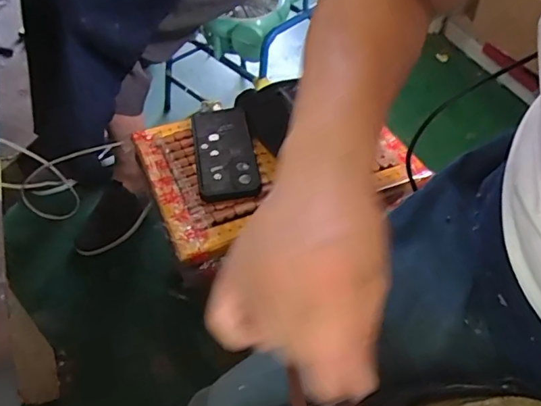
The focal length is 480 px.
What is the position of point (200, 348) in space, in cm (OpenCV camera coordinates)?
(-14.7, 30.2, 99.4)

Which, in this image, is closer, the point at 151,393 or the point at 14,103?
the point at 151,393

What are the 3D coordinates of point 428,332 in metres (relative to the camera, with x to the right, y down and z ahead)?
(0.122, 0.100, 0.376)

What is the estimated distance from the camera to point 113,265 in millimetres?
1080

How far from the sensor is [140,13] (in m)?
0.86

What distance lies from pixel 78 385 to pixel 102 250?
0.31 meters

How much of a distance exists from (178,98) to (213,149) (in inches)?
39.22

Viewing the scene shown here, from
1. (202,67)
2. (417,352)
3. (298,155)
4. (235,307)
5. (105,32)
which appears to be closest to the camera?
(235,307)

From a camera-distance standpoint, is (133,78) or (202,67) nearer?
(133,78)

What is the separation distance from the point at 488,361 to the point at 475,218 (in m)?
0.12

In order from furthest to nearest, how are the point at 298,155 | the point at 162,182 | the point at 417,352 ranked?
the point at 162,182
the point at 417,352
the point at 298,155

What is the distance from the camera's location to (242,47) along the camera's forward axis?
1.15 meters

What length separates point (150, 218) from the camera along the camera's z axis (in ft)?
3.67

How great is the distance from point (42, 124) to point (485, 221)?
1.09 m

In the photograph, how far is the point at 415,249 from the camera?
431 mm

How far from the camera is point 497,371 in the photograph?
35.5cm

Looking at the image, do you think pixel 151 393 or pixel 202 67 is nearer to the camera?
pixel 151 393

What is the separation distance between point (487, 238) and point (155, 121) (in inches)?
51.10

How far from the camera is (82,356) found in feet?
3.12

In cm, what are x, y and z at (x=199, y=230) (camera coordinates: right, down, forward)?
(-8.6, 3.3, 57.6)

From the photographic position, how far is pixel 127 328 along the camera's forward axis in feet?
3.34

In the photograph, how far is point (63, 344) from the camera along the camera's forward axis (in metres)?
0.99

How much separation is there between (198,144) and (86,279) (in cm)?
57.7
